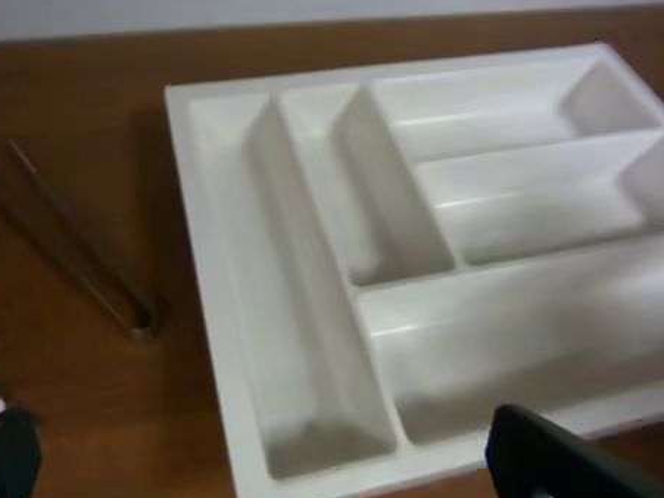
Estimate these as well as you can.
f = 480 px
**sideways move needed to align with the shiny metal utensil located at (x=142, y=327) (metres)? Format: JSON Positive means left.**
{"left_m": 0.087}

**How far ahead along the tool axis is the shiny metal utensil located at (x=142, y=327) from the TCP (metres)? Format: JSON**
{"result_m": 0.211}

